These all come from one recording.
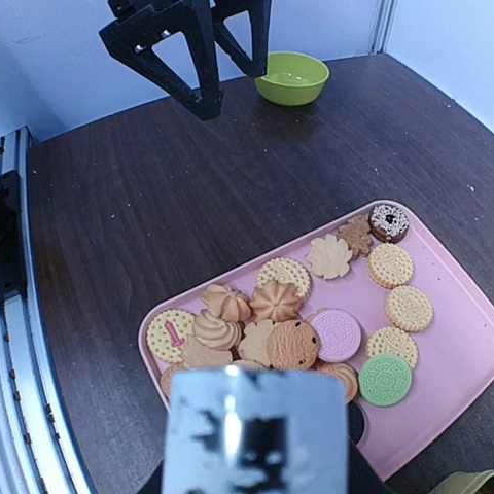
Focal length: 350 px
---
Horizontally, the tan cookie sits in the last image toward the right.
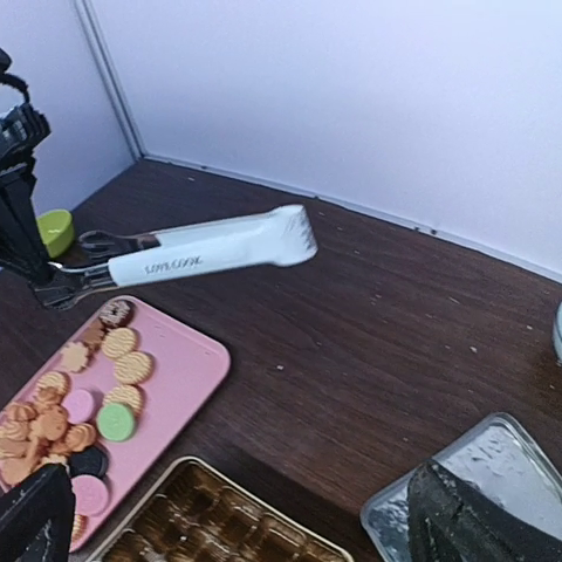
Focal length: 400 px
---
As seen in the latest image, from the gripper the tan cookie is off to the left.
